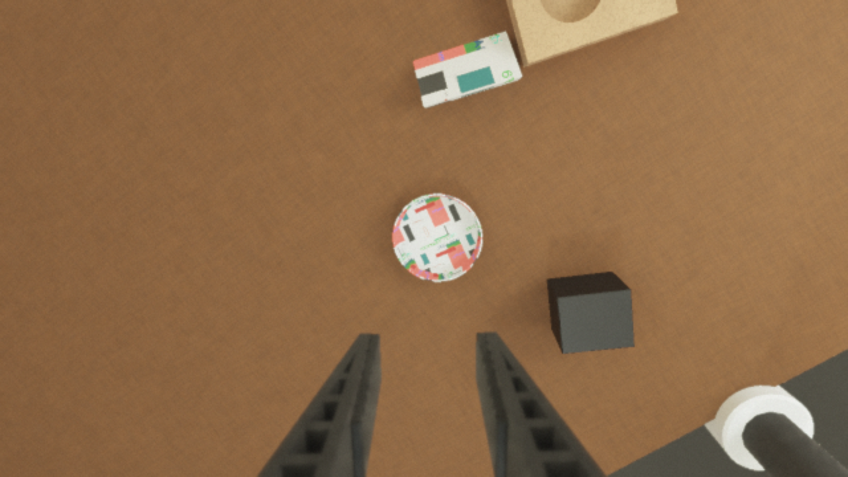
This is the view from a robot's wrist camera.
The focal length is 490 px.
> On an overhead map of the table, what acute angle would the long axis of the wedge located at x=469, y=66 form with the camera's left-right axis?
16 deg.
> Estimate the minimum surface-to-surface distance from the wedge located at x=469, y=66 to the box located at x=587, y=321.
20cm.
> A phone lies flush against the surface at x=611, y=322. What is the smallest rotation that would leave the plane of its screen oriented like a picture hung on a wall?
90 deg.
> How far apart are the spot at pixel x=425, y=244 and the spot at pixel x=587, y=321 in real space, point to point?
17cm.
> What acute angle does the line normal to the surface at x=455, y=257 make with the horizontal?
90 deg.
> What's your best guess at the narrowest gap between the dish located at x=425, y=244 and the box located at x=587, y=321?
8cm.
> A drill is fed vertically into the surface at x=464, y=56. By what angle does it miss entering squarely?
37 deg.
